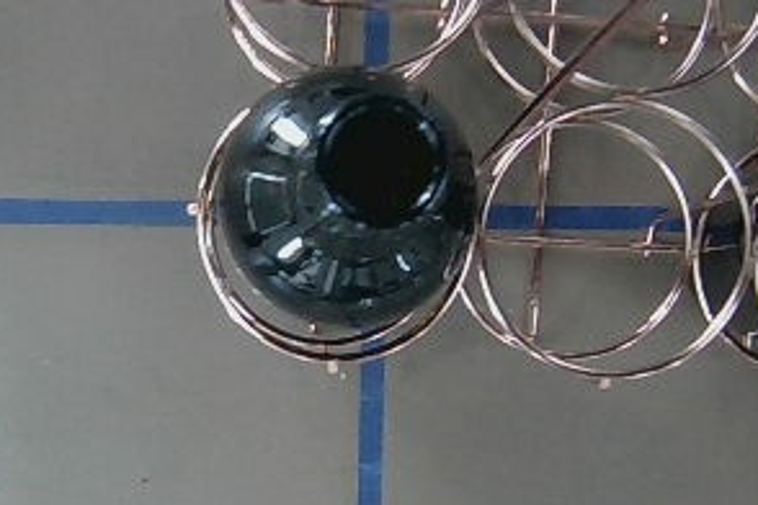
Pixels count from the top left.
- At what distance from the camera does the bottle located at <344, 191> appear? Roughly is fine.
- 23 cm.
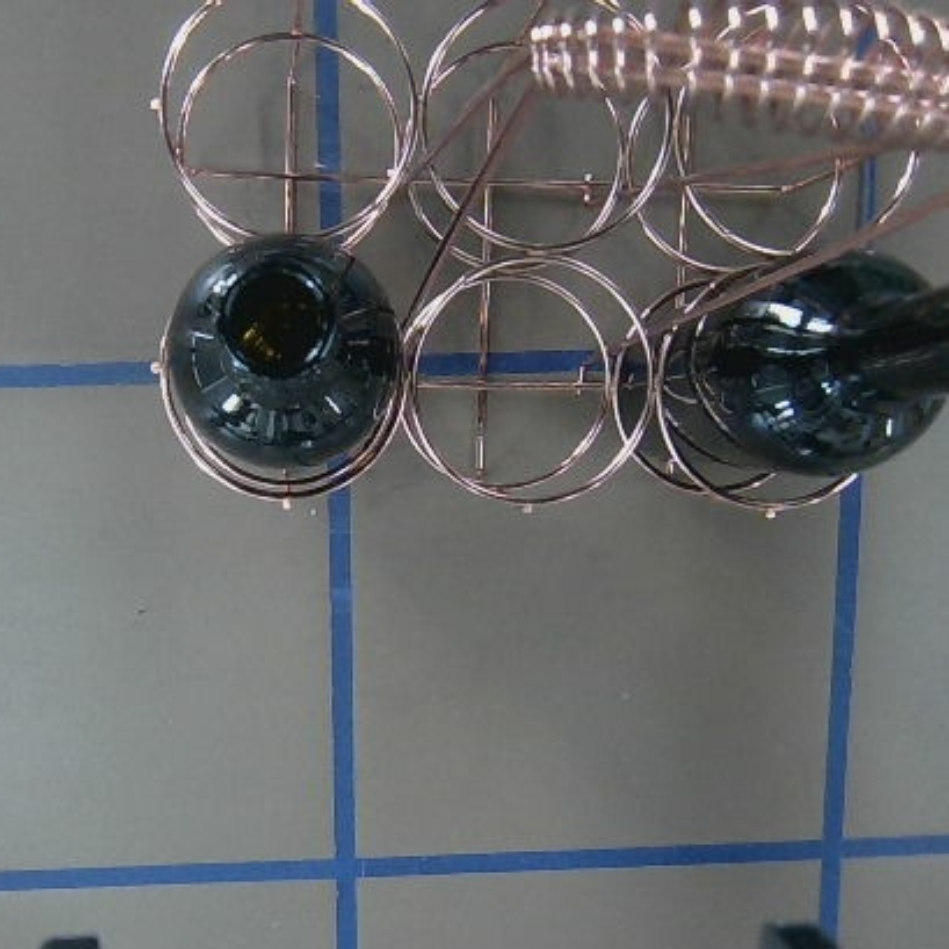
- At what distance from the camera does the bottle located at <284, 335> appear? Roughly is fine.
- 23 cm.
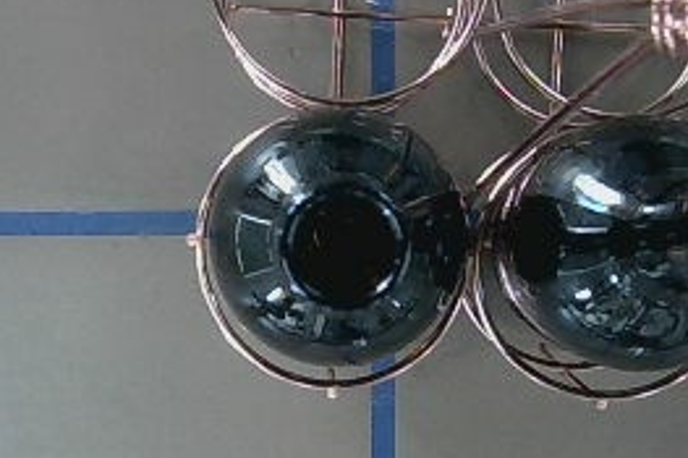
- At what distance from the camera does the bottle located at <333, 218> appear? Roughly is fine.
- 23 cm.
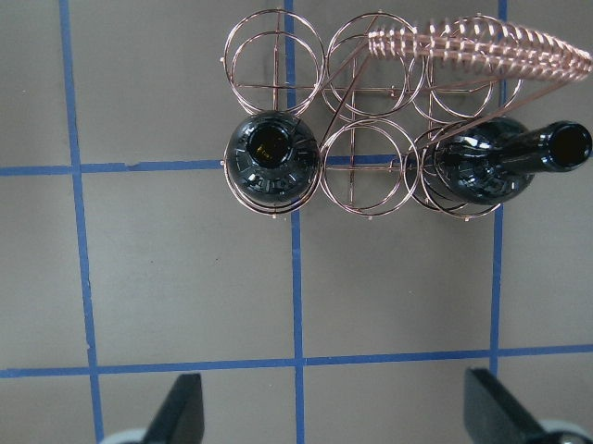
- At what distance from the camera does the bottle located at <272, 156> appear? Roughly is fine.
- 23 cm.
